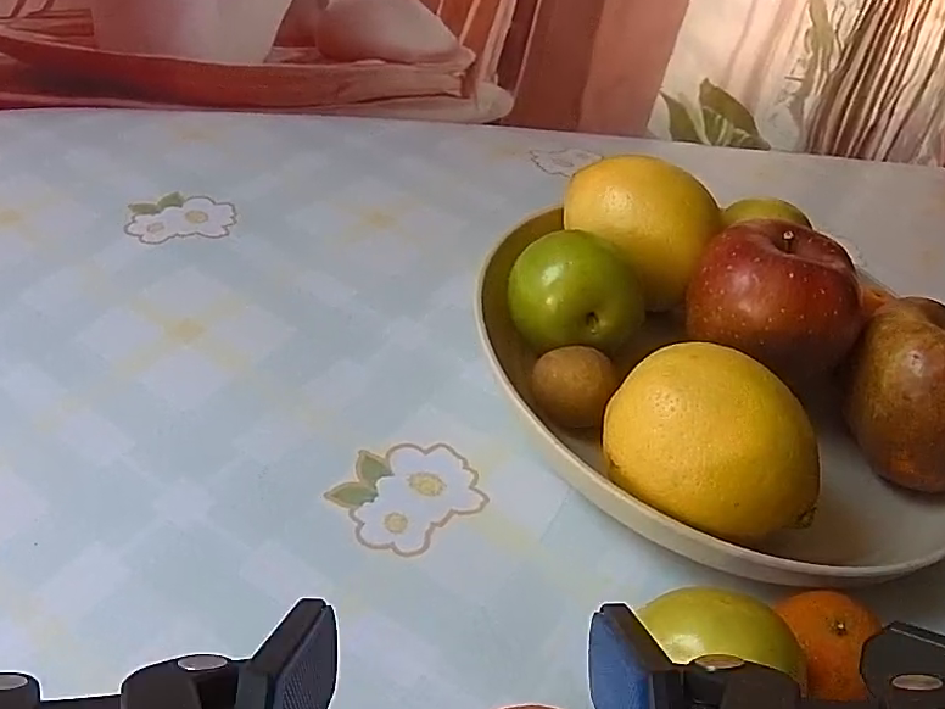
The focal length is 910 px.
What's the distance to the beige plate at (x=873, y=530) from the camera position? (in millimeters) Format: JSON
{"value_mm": 275}
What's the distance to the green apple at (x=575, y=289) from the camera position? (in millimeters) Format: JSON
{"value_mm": 284}
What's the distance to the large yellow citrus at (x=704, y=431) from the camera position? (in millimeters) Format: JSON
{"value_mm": 231}
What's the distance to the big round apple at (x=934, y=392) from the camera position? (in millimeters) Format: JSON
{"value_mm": 261}
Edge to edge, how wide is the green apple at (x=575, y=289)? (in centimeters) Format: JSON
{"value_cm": 4.3}
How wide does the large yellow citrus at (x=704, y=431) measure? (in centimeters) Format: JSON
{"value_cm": 6.3}
